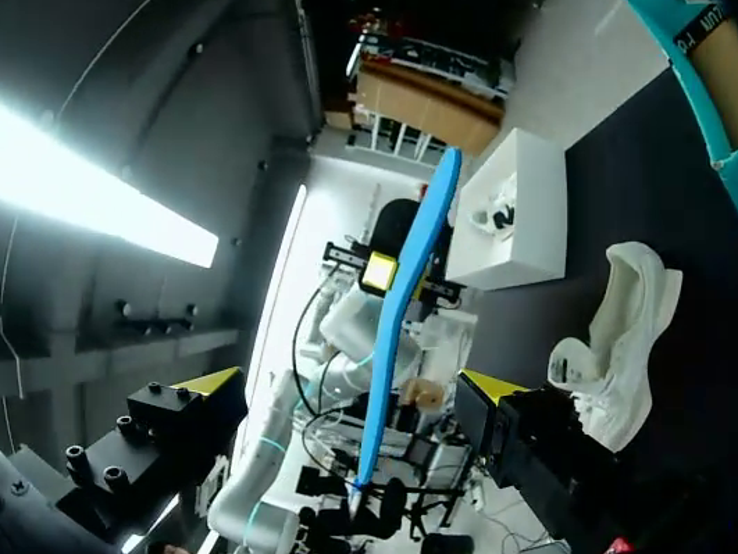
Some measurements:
Compared with the insole at x=412, y=277, is the spot at pixel x=394, y=440 farther from the camera? Answer yes or no.
yes
Looking at this photo, what's the depth of the spot at pixel x=345, y=424 in m? Roughly is fine. Number only.
2.1
The spot at pixel x=270, y=165 and the spot at pixel x=417, y=465: which is further from the camera?
spot at pixel x=270, y=165
So is the spot at pixel x=159, y=104 further from the camera than 4 meters, would you say? Answer yes or no.
no
Is the spot at pixel x=310, y=145 out past 3 meters from the camera? Answer yes or no.
yes
How far is the spot at pixel x=129, y=132 from where the picture was taken in m? Roughly is fine. Number only.
1.7
